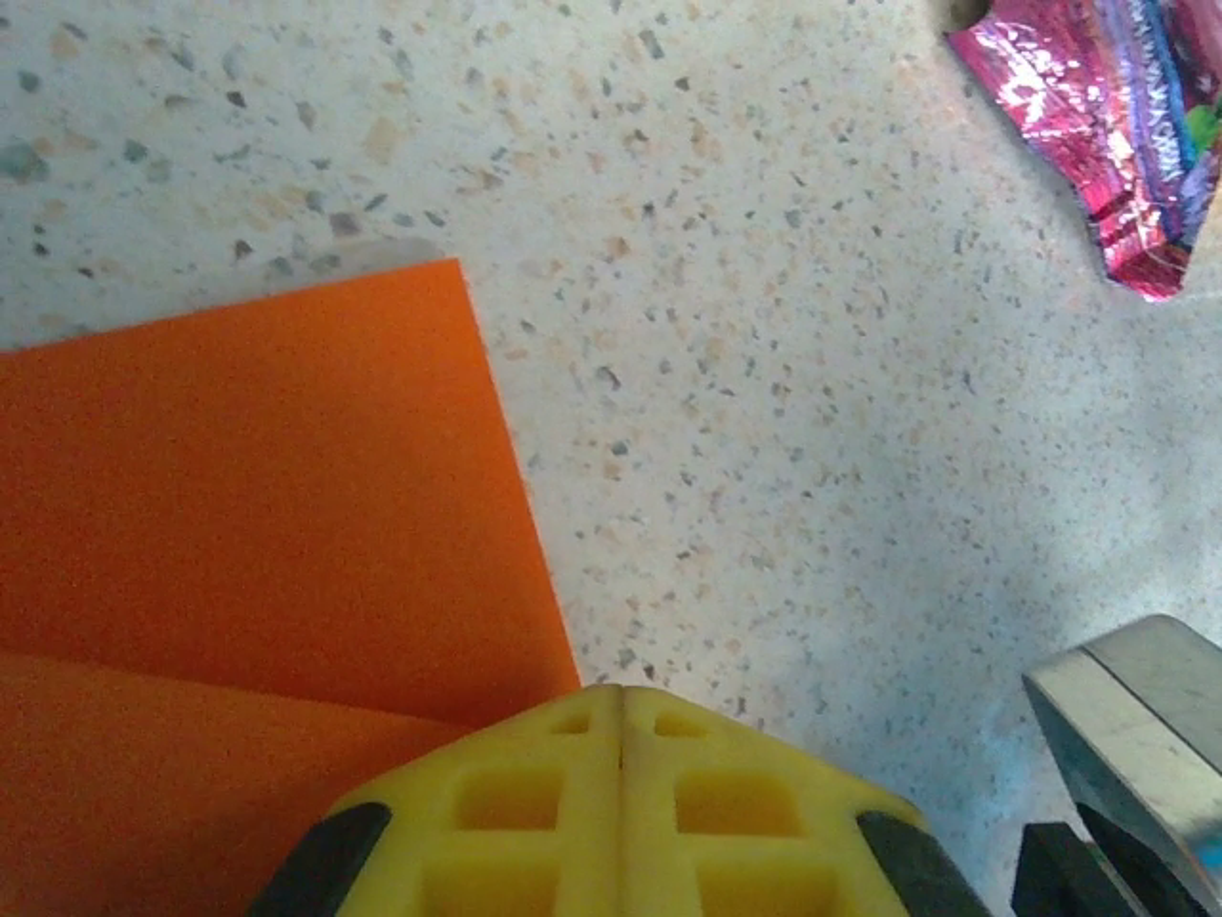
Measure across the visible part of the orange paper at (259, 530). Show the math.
Physical size ≈ 4.2 cm
Edges: (213, 312), (295, 697)
Size in the image = √((295 − 213)² + (697 − 312)²) = 394 px
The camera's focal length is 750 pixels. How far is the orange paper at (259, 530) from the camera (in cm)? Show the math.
Distance = focal length × physical size ÷ size in the image = 750 × 4.2 ÷ 394 = 8.0 cm
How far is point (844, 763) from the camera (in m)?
0.151
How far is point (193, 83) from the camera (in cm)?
7.5
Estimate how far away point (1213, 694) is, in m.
0.095
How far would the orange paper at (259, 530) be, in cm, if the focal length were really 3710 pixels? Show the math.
Distance = focal length × physical size ÷ size in the image = 3710 × 4.2 ÷ 394 = 39.5 cm
